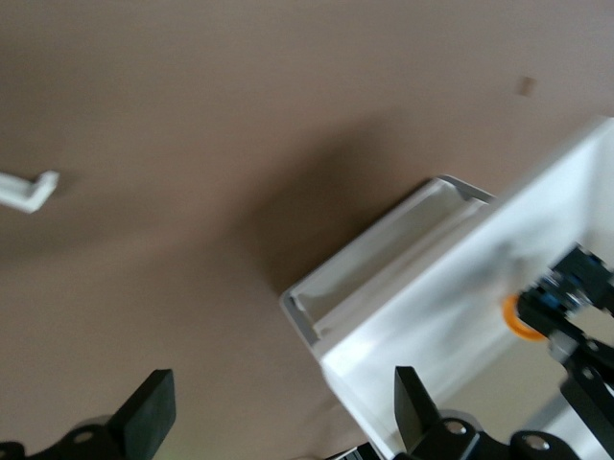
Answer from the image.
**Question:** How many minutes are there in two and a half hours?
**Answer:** There are 150 minutes in two and a half hours.

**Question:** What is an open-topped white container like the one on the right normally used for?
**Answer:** Storing or holding things

**Question:** Does the spot at x=34, y=173 sit beyond the 0.6 meters mark from the camera? Answer yes or no.
**Answer:** No

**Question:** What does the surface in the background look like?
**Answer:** It is a plain, brownish-beige surface with some shadows on it.

**Question:** In three-dimensional space, how far apart are the spot at x=412, y=245 and the spot at x=107, y=314 in m? Digits only.
**Answer:** 0.349

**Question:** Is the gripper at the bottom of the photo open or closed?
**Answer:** The gripper is open, with its two black fingers spread wide apart.

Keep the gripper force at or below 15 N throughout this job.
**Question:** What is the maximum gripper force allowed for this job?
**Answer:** The maximum gripper force allowed is 15 N.

**Question:** The spot at x=512, y=321 — depth in m? Digits only.
**Answer:** 0.353

